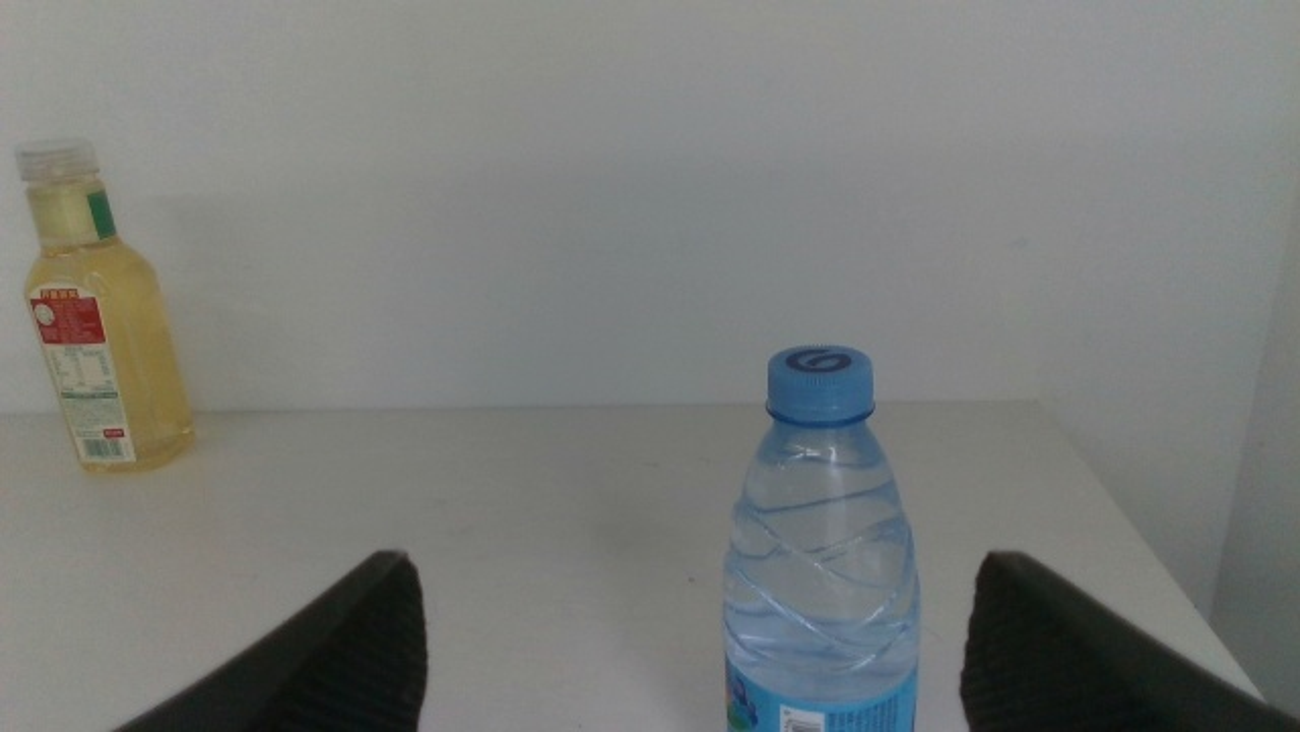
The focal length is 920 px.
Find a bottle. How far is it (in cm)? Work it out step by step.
Location: (819, 586)
Edges: (732, 538), (911, 538)
Size in the image = 911 - 732 = 179 px
Real size ~ 5.5 cm
Depth = focal length * real size / size in the image = 920 * 5.5 / 179 = 28.3 cm
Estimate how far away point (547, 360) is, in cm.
66.5
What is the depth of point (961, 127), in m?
0.583
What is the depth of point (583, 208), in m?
0.621
